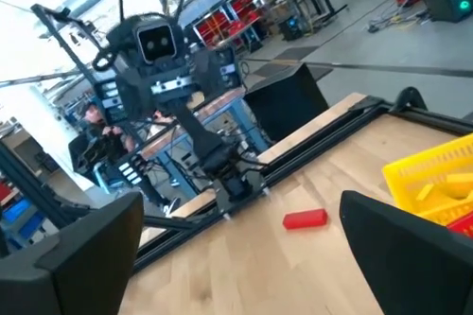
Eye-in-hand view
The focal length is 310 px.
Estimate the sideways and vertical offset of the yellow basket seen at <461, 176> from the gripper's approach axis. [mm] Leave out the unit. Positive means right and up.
(+305, -113)
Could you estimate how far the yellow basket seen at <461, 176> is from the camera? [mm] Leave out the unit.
392
